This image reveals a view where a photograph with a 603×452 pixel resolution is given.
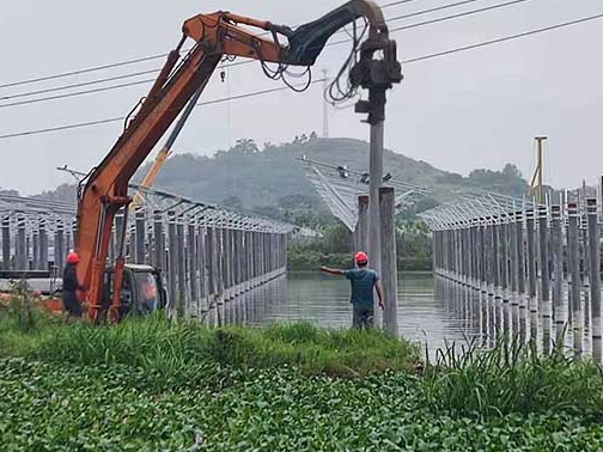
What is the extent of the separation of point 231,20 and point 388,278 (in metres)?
4.64

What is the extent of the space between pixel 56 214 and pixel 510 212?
51.9ft

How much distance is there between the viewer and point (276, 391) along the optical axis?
9.21 m

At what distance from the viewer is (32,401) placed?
28.3 feet

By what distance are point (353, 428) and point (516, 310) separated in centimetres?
2620

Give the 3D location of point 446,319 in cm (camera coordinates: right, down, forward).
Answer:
(414, 268, 2890)

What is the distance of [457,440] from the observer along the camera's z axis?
6.73 meters

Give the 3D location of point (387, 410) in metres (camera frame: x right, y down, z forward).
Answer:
(0.68, 1.47, 8.07)

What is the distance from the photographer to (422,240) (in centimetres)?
7776

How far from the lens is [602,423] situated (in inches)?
307

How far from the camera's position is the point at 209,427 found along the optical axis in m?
7.39

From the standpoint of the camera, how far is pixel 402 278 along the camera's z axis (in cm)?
6101

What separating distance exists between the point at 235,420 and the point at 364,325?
6428mm

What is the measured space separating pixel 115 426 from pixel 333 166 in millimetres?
34585

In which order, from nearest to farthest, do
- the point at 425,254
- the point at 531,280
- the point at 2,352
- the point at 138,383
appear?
the point at 138,383 < the point at 2,352 < the point at 531,280 < the point at 425,254

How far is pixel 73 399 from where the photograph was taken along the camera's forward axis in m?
8.61

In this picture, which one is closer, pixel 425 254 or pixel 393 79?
pixel 393 79

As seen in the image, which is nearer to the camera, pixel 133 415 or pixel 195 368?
pixel 133 415

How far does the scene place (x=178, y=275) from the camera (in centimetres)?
2812

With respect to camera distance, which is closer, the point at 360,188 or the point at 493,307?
the point at 493,307

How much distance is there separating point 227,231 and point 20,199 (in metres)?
11.9

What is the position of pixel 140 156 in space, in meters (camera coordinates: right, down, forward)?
(-2.47, -1.07, 15.48)

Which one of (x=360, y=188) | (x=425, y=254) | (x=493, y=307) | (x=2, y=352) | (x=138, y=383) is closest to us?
(x=138, y=383)
